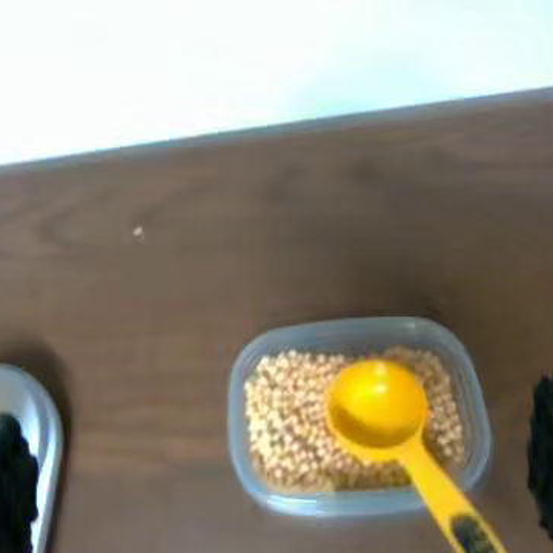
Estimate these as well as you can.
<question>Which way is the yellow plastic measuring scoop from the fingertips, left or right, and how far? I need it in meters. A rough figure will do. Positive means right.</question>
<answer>0.08</answer>
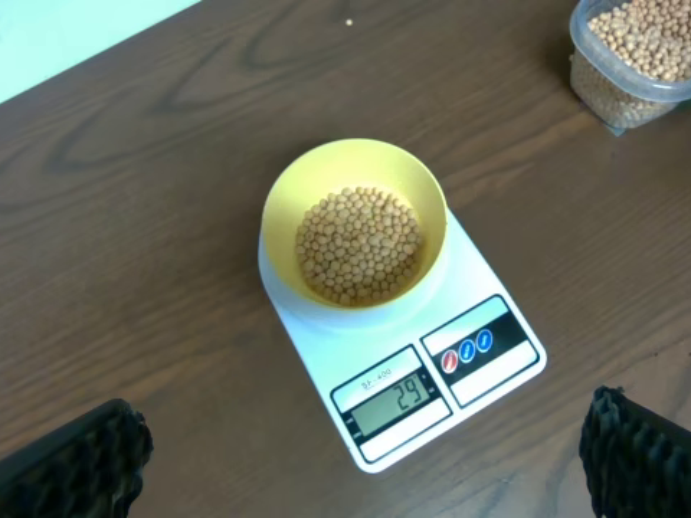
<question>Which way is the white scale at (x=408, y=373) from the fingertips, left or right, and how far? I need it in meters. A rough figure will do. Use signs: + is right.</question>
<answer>0.03</answer>
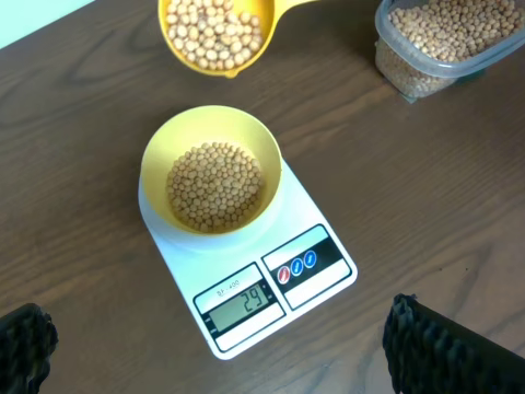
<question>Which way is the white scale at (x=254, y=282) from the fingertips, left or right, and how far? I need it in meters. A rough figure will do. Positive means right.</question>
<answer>0.03</answer>
